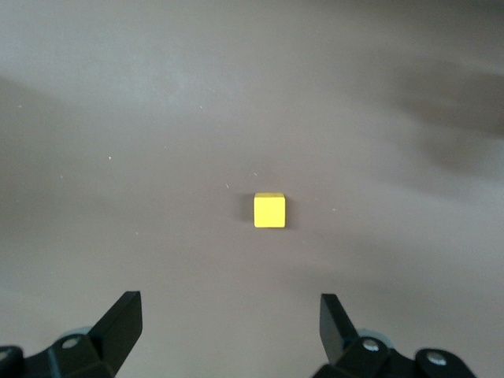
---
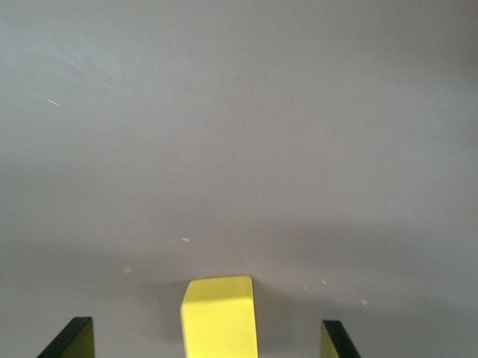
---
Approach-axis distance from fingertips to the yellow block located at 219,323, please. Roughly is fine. 10 centimeters.
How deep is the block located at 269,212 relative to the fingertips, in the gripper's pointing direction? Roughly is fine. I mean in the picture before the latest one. 33 centimeters.
